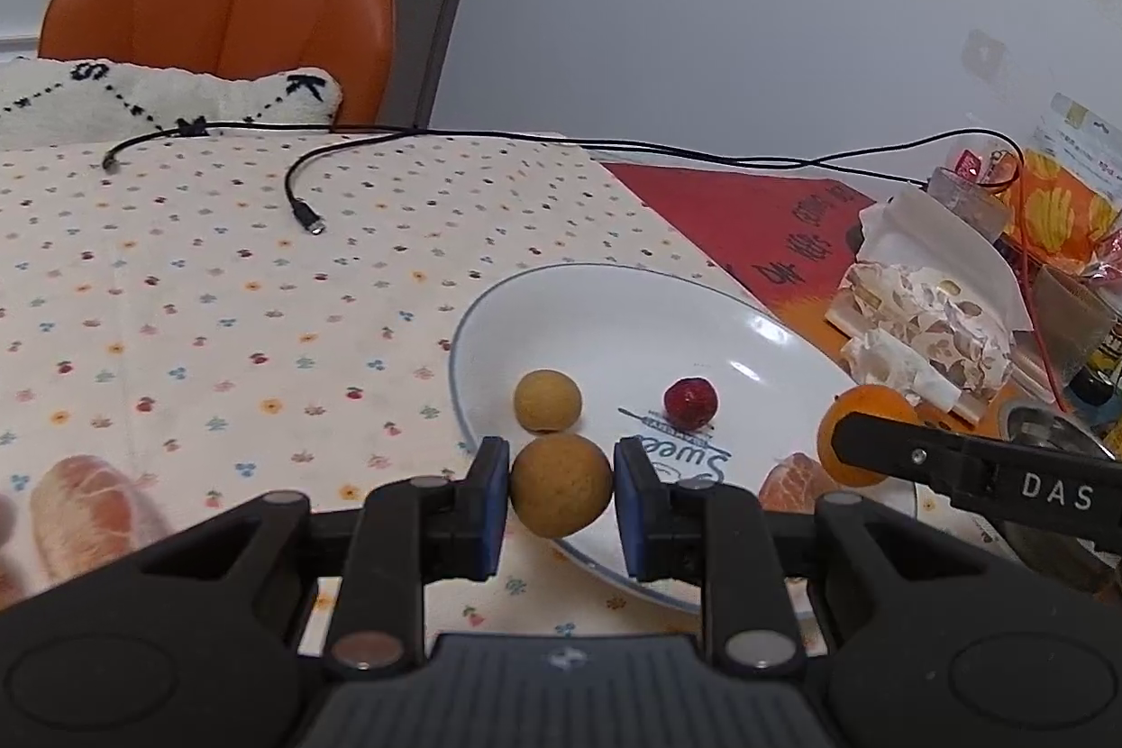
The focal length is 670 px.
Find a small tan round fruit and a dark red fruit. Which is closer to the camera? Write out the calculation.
Small tan round fruit: at (559, 475), depth ~ 14.2 cm
Dark red fruit: at (688, 402), depth ~ 29.0 cm
Comparison: 14.2 < 29.0
Closer to the camera: small tan round fruit
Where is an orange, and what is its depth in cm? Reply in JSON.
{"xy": [884, 398], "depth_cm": 22.3}
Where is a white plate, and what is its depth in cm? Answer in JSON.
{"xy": [624, 329], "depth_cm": 33.2}
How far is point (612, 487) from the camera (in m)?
0.145
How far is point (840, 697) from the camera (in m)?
0.050
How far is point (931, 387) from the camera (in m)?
0.365
